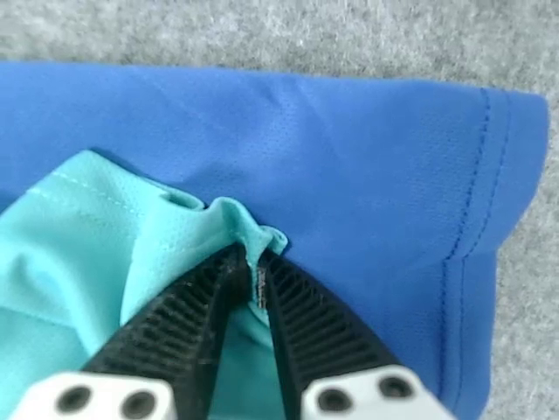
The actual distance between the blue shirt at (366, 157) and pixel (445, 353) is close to 0.074 m.
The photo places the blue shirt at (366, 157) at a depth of 0.115 m.
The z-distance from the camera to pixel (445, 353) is 0.135 m.
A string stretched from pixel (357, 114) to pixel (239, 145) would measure 0.034 m.
